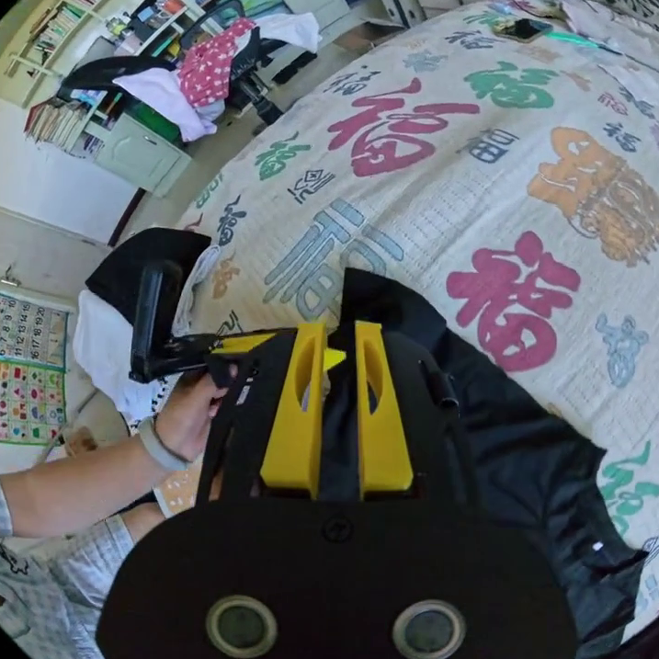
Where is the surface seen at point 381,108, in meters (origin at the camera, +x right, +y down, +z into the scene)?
(0.074, -0.328, 0.297)

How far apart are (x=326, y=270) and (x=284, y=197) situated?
0.14m

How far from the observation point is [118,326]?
0.33 metres

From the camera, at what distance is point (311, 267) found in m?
0.29

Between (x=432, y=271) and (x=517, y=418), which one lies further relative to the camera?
(x=432, y=271)

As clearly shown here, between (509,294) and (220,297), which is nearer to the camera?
(509,294)

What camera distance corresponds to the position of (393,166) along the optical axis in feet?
0.87

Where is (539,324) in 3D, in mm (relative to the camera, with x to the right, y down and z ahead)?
(180, -4, 178)

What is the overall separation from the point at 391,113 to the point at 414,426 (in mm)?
407

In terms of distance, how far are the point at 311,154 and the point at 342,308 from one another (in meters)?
0.25

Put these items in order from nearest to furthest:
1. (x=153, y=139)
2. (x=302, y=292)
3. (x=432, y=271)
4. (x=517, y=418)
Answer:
(x=517, y=418)
(x=432, y=271)
(x=302, y=292)
(x=153, y=139)

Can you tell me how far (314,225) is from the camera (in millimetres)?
295

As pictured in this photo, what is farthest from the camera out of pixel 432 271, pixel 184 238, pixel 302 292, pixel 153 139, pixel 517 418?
pixel 153 139

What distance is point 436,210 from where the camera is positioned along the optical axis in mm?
227

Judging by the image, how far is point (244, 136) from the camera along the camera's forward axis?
1.20 m

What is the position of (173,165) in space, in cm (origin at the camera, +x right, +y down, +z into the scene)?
(-108.8, -111.9, 139.5)

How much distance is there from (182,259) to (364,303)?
30.0 cm

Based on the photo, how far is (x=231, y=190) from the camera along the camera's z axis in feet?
1.31

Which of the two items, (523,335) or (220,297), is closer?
(523,335)

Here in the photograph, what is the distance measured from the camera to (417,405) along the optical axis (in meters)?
0.08

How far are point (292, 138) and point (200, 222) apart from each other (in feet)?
0.73

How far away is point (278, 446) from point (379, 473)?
0.03 m

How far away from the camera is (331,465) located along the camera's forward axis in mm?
230
